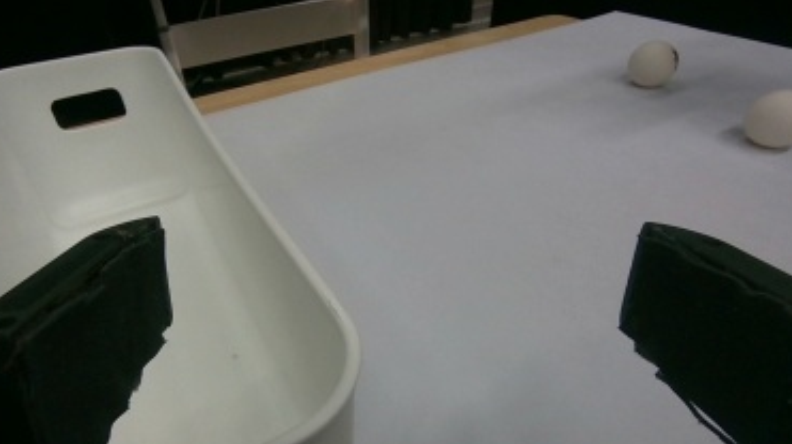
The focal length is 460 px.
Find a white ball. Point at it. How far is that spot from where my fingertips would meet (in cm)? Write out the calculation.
Where the fingertips would meet: at (394, 246), depth ≈ 11.2 cm
White ball: at (656, 54), depth ≈ 40.6 cm
Ahead = object depth - fingertip depth = 40.6 - 11.2 = 29.4 cm
Right of the fingertips ≈ 26.1 cm
Down from the fingertips ≈ -15.3 cm
Total distance = sqrt(ahead^2 + right^2 + down^2) = sqrt(29.4^2 + 26.1^2 + (-15.3)^2) = 42.2 cm
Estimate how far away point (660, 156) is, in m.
0.332
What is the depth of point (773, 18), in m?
0.794
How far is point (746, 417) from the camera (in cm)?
6.4
